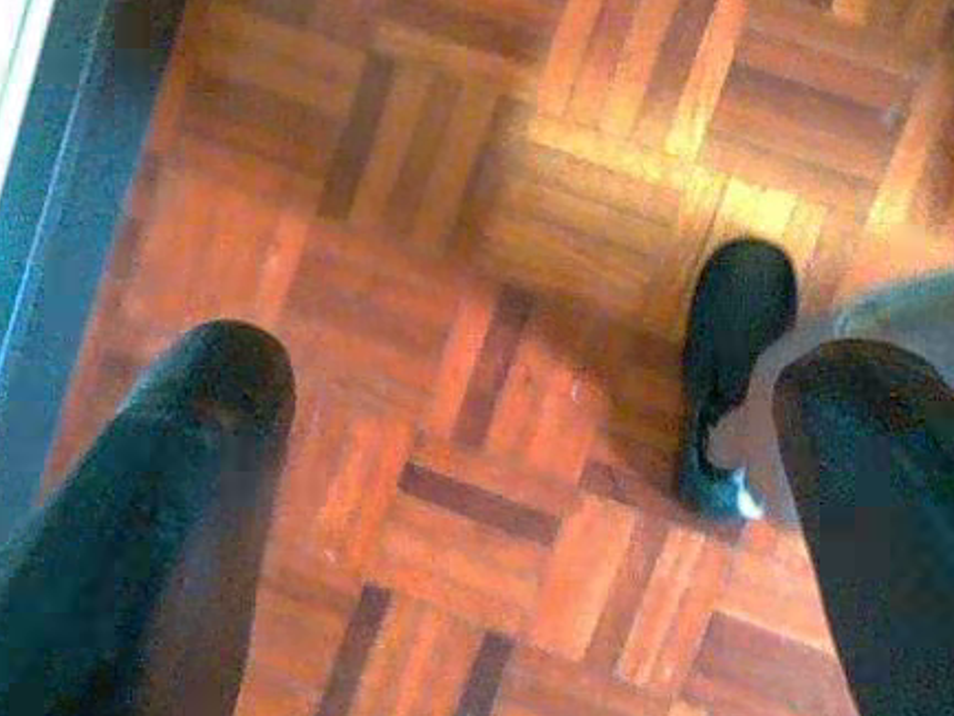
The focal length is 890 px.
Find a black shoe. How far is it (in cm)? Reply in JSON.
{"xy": [747, 296], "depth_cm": 61.2}
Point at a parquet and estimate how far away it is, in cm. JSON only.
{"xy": [514, 53], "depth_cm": 64.1}
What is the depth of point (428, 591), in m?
0.68
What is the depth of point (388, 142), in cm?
65.8
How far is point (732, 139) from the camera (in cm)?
62.8
